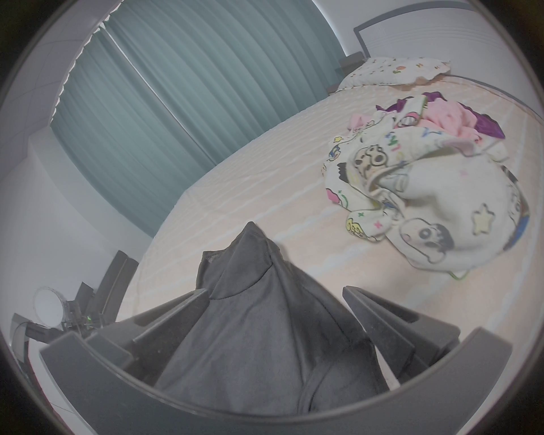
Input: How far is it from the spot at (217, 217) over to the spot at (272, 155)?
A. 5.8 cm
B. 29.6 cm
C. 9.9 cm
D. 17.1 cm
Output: B. 29.6 cm
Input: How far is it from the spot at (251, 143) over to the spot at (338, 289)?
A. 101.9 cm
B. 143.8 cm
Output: A. 101.9 cm
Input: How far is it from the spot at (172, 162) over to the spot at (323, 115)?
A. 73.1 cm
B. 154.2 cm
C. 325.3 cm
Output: B. 154.2 cm
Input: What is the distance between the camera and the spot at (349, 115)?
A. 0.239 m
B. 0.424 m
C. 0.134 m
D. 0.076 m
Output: B. 0.424 m
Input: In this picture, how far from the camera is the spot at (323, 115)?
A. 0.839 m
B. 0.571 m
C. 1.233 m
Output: B. 0.571 m
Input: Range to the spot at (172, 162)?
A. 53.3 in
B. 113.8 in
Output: A. 53.3 in
